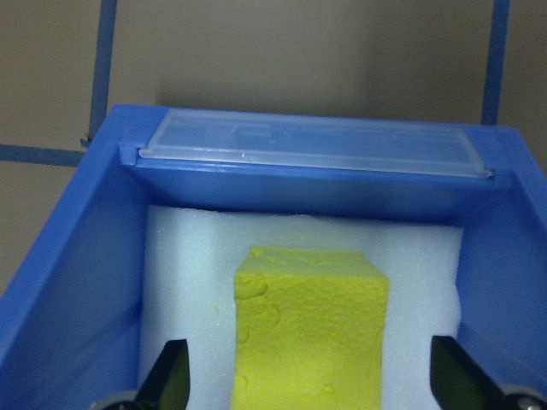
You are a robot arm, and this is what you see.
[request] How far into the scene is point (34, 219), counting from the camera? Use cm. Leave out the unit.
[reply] 24.6
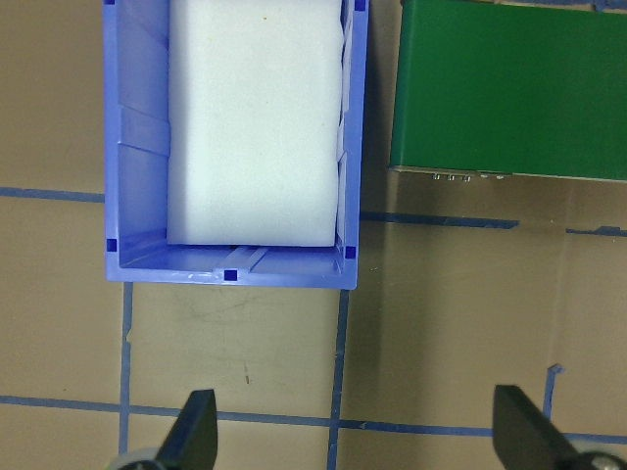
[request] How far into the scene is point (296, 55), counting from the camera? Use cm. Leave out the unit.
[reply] 44.4
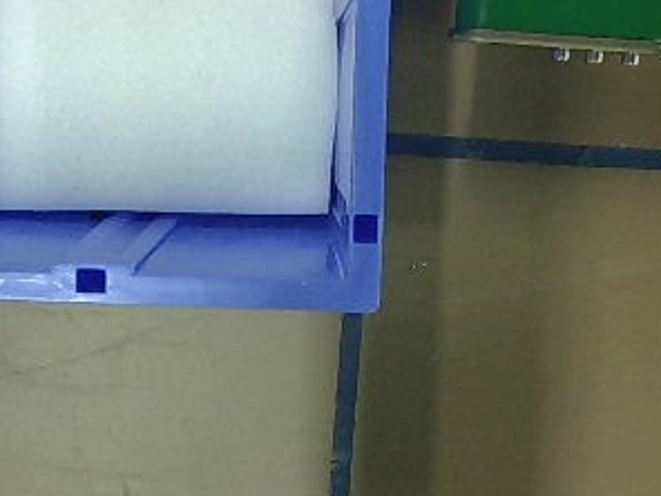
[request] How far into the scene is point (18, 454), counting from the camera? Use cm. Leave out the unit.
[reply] 50.8
